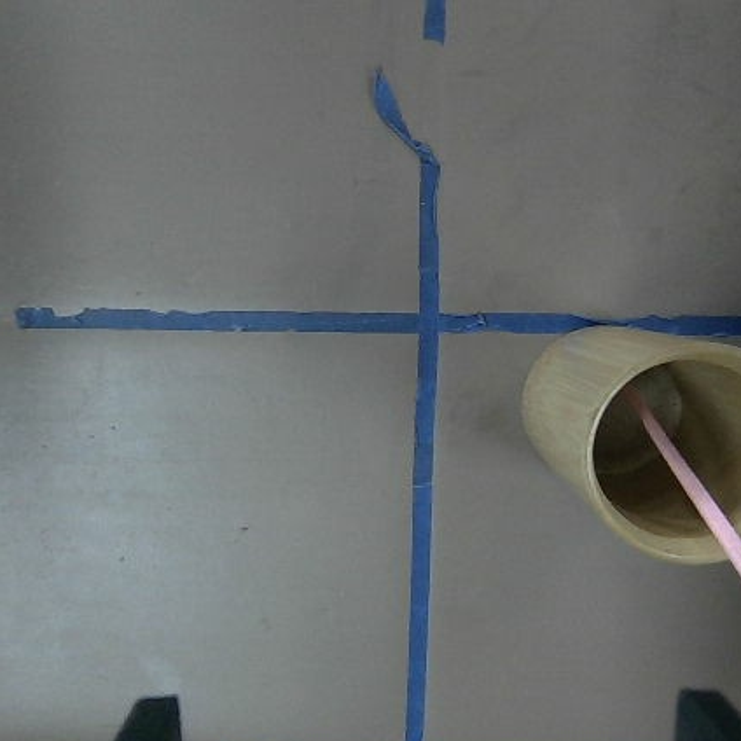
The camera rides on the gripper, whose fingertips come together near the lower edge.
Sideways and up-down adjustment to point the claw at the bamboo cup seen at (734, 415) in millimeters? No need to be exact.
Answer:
The move is 145 mm right and 43 mm up.
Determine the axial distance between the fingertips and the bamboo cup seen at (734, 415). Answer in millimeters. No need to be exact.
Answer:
The bamboo cup seen at (734, 415) is 188 mm ahead.
